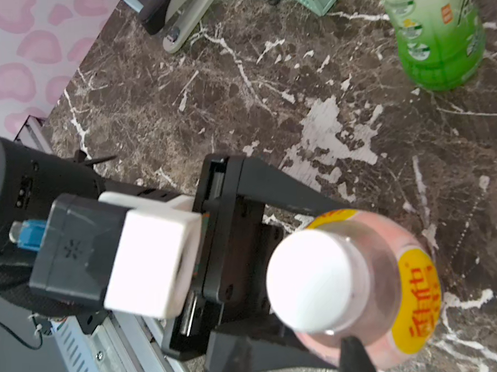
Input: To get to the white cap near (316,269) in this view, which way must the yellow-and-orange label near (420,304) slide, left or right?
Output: left
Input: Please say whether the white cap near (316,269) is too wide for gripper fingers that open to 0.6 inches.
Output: yes
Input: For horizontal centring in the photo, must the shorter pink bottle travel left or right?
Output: left
